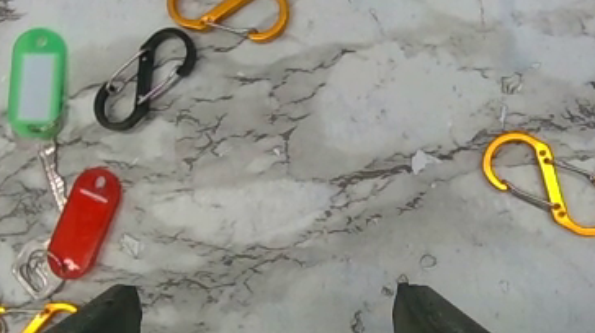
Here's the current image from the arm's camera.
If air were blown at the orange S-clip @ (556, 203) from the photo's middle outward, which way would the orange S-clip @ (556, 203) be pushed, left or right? right
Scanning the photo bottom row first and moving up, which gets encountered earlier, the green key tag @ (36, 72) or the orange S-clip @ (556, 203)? the orange S-clip
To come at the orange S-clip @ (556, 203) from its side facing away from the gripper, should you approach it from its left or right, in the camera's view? right
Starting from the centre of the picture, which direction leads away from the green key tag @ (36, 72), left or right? right
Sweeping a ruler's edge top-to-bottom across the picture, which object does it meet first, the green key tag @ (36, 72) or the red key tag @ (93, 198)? the green key tag
